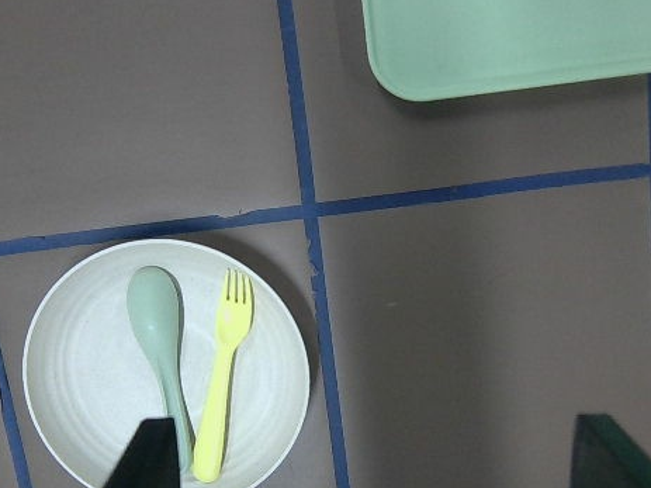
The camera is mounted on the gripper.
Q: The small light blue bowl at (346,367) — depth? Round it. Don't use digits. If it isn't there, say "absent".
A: absent
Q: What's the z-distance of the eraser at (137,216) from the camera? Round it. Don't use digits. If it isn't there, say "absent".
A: absent
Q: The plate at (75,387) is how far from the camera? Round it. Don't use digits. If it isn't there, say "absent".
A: forty-seven centimetres
